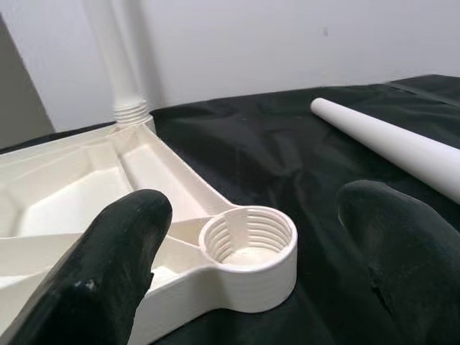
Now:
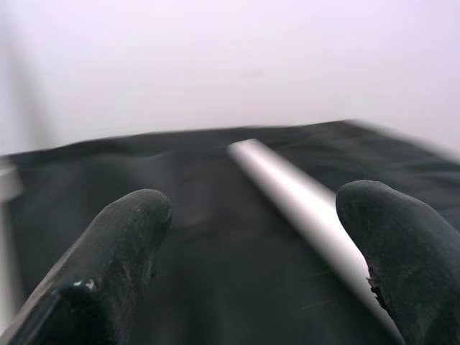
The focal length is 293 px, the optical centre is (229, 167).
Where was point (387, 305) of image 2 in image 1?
on the gripper
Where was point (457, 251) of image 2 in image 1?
on the gripper
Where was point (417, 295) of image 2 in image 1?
on the gripper
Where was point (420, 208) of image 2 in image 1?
on the gripper
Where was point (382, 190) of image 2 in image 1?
on the gripper
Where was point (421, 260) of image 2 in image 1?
on the gripper
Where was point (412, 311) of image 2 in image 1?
on the gripper
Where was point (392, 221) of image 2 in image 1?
on the gripper
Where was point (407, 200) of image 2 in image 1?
on the gripper
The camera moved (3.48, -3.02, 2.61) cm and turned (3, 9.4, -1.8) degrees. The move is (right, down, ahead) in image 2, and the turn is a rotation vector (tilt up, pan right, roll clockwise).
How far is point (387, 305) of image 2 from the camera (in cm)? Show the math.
In image 1: it moves with the camera, so can't triangulate
Estimated depth ≈ 7.4 cm
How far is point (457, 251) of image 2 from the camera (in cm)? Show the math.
In image 1: it moves with the camera, so can't triangulate
Estimated depth ≈ 5.9 cm
